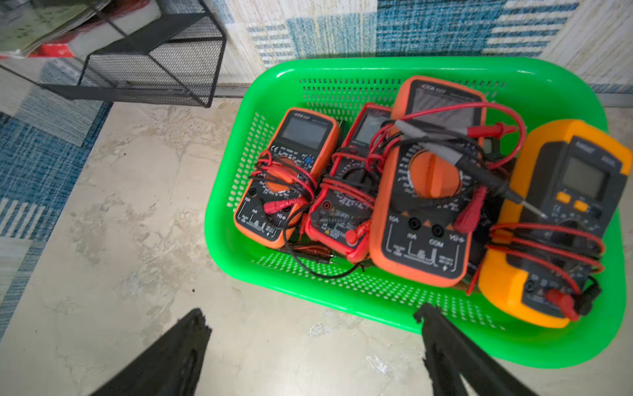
Ignoring left-right and up-down, how far ahead of the fingers along the approach axis is the green basket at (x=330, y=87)?
About 27.3 cm
Ignoring left-right and up-down, how far ahead of the fingers along the approach axis is the black multimeter at (x=304, y=142)?
About 22.2 cm
Ignoring left-right and up-down, how far ahead of the fingers along the approach axis is the yellow ANENG multimeter at (x=572, y=168)?
About 9.4 cm
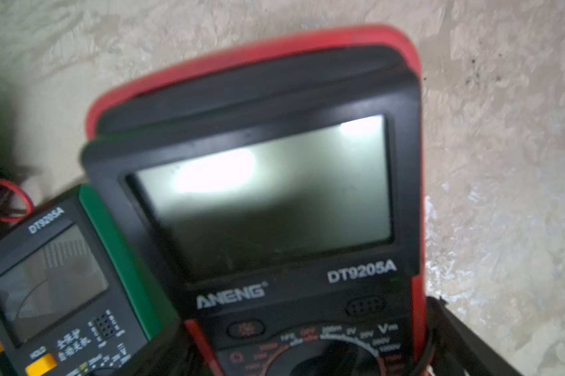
Ignoring left-right and up-down, how far ahead of the fingers along the approach axis is the green multimeter at (x=85, y=304)?
About 1.3 cm
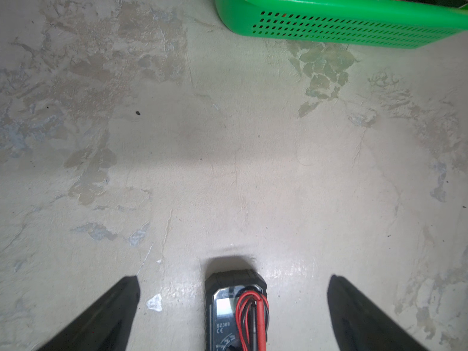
Ignoring left-right and up-down, how far ahead of the fingers along the approach axis is the green basket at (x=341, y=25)?
About 19.2 cm
